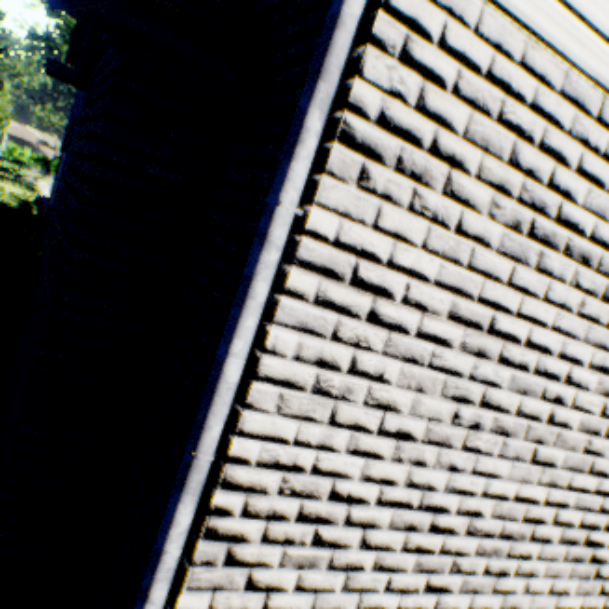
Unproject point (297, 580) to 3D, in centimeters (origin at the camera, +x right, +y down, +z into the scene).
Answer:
(-3, 126, 261)

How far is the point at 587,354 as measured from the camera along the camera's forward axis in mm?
3010

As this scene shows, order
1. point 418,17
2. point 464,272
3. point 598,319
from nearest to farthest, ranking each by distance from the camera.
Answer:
point 418,17 < point 464,272 < point 598,319

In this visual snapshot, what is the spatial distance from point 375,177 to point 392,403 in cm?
96

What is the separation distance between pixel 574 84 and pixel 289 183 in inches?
53.5

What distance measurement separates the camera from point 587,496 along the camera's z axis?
329 cm

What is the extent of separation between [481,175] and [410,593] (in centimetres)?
208

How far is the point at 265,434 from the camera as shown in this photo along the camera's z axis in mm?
2390

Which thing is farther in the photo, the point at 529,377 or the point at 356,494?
the point at 529,377

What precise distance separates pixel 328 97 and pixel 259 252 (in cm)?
60

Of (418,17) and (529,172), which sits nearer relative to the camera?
(418,17)

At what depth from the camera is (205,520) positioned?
238cm

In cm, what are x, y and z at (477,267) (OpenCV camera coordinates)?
(77, -16, 261)

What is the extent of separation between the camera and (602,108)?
2677 millimetres

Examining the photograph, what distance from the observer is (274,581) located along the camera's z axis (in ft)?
8.41

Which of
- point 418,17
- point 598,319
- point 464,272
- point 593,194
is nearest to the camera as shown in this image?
point 418,17

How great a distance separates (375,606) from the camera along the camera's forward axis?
2.83 m

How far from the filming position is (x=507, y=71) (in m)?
2.45

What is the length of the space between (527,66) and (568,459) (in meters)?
2.04

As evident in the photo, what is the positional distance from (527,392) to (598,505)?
44.1 inches

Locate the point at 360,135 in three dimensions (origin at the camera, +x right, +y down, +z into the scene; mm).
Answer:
(218, -611, 2272)

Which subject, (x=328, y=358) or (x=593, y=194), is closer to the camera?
(x=328, y=358)

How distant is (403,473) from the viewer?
271 centimetres
